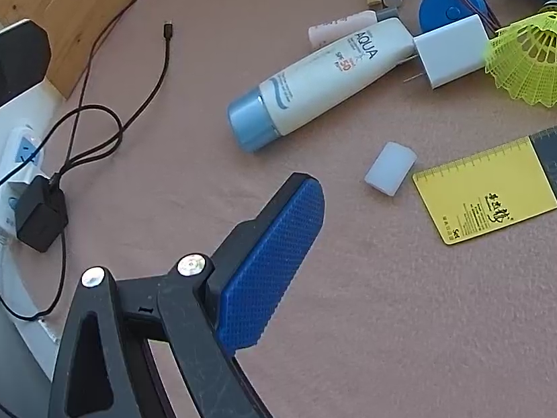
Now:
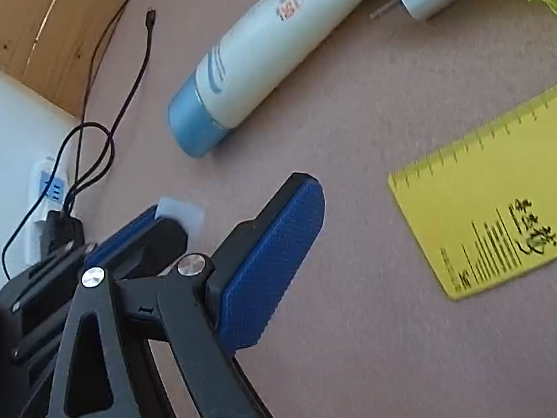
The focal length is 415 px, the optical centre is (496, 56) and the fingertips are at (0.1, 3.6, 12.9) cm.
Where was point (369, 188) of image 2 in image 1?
[394, 183]
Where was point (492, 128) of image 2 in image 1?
[479, 156]
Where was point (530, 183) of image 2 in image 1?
[498, 186]
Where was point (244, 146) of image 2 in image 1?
[290, 149]
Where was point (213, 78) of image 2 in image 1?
[280, 98]
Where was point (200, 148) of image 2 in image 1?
[255, 145]
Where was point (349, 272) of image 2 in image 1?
[378, 231]
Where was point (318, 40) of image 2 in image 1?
[360, 88]
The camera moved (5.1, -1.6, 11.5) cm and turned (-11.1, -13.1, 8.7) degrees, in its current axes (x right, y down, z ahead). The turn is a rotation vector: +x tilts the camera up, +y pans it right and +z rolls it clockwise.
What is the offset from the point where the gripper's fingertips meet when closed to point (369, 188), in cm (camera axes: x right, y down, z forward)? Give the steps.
In image 1: (394, 183)
Lens distortion: large, but it mostly cancels out here
Without the rotation = (394, 183) rotated by (11.1, 13.1, -8.7) degrees = (506, 103)
Shift in x = 506 − 369 = 137 px
Pixels from centre = 506 − 496 = 10 px
Depth = (focal length × move right − pixels from centre × move ahead) / shift = (415 × 5.1 − 10 × 11.5) / 137 = (2116.5 − 115) / 137 = 2001.5 / 137 = 14.6 cm
Right of the camera ≈ -4.8 cm
Down from the camera ≈ 5.0 cm
Offset = (right, down, depth) − fingertips = (-4.8, 5.0, 14.6) − (0.1, 3.6, 12.9) = (-4.9, 1.4, 1.7) cm
Between the fingers? maybe
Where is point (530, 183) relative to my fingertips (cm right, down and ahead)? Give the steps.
In image 1: (498, 186)
Lens distortion: small
Without the rotation = (498, 186) rotated by (11.1, 13.1, -8.7) degrees = (606, 95)
Shift in y = 95 − 183 = -88 px
Pixels from centre = 95 − 56 = 39 px
Depth = (focal length × move down − pixels from centre × move ahead) / shift = (415 × (-1.6) − 39 × 11.5) / (-88) = (-664 − 448.5) / (-88) = -1112.5 / (-88) = 12.6 cm
Right of the camera ≈ 1.1 cm
Down from the camera ≈ 4.0 cm
Offset = (right, down, depth) − fingertips = (1.1, 4.0, 12.6) − (0.1, 3.6, 12.9) = (1.0, 0.4, -0.3) cm
Between the fingers? yes
